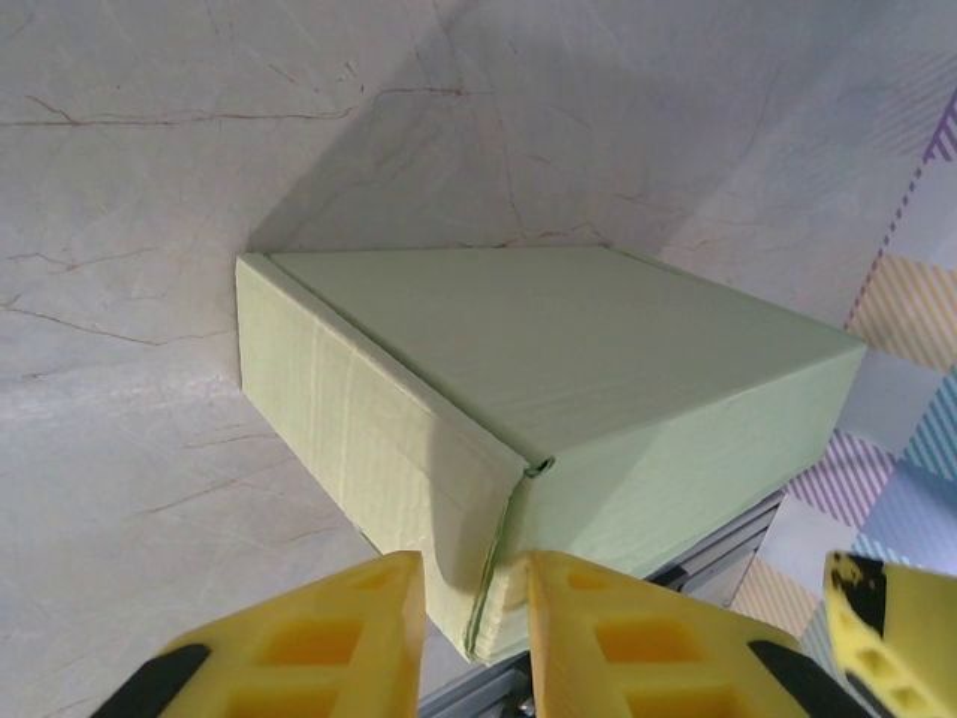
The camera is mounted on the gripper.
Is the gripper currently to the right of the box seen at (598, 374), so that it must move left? no
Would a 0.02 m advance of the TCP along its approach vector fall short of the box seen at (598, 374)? yes
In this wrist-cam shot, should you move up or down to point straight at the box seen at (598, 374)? up
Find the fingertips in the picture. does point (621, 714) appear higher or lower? lower
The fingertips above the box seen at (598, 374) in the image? no
